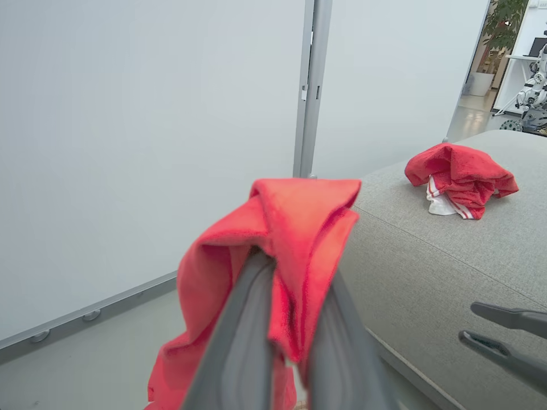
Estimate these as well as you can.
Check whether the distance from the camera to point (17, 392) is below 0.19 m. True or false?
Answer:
false
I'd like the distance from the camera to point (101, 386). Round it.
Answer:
0.47 m
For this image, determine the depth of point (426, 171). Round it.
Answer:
0.49 m
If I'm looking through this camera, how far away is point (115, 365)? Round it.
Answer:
0.51 m
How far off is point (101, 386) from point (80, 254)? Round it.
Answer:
0.24 m
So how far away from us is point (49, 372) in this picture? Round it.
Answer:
0.48 m
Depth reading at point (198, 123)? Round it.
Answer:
0.56 m
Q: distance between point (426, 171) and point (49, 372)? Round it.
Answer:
0.75 m
